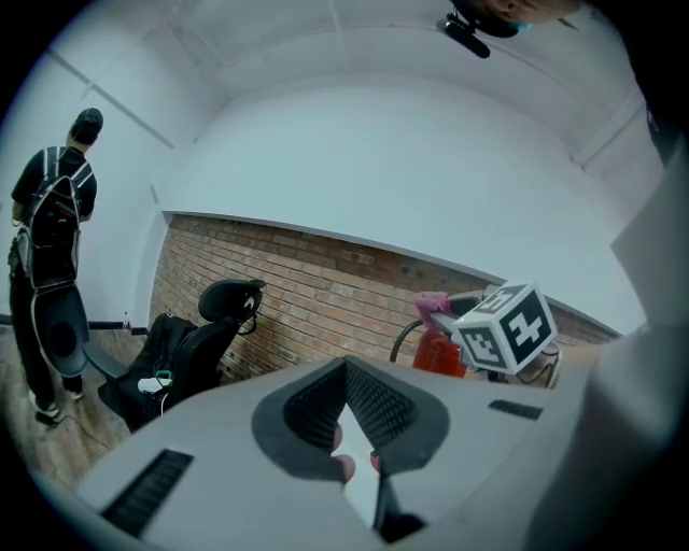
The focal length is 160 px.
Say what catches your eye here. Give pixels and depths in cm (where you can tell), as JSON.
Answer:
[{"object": "person", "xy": [78, 164]}, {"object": "pink cloth", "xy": [434, 309], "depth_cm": 27.1}, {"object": "extinguisher", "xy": [435, 353], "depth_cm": 31.2}]

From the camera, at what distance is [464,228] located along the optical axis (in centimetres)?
58.9

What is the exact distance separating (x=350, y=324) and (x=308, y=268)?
35.9 cm

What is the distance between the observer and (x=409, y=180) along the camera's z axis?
66.4 cm

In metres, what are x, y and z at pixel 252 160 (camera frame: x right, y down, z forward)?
(-0.623, -0.790, 0.891)

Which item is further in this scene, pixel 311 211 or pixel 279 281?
pixel 279 281

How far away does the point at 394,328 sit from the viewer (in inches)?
28.55

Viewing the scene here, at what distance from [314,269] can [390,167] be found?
2.098ft

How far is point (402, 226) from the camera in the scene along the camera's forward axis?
643 millimetres

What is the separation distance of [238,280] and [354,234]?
47.4 cm

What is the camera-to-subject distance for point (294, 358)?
30.81 inches

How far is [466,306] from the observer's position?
0.802 feet

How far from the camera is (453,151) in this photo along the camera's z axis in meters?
0.634

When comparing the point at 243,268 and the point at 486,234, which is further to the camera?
the point at 243,268

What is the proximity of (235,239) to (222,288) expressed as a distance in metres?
0.722

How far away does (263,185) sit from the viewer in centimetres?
82.3

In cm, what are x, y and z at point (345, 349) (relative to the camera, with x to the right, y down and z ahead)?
(0.5, 35.1, 74.9)
